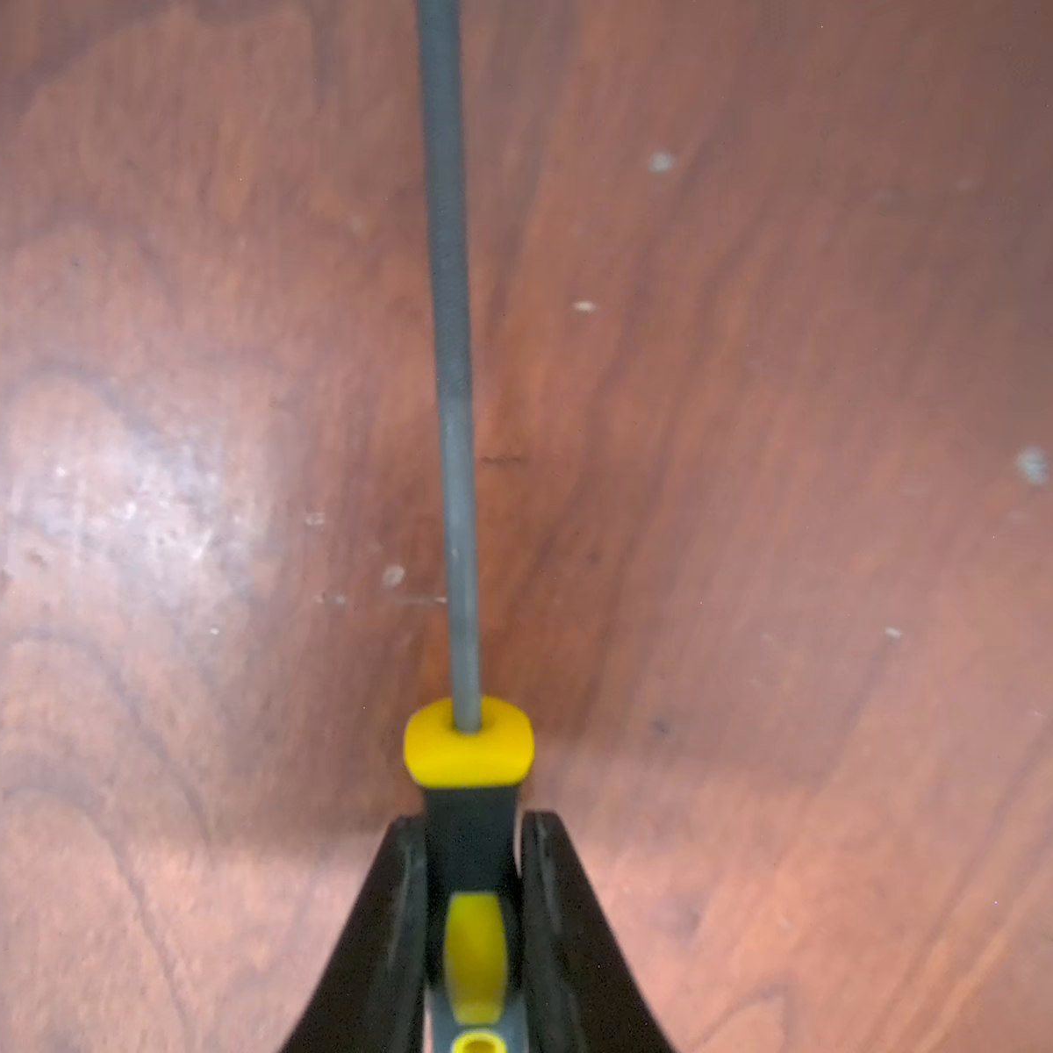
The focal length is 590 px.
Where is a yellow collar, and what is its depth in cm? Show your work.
Position in the image: (466, 742)
Endpoints: (404, 746), (534, 740)
Size in pixels = √((534 - 404)² + (746 - 740)²) = 130 px
True size ≈ 1.9 cm
Depth = focal length · true size / size in pixels = 590 · 1.9 / 130 = 8.6 cm
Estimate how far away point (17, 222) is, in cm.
6.8
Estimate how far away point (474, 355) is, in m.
0.079
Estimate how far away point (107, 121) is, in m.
0.066
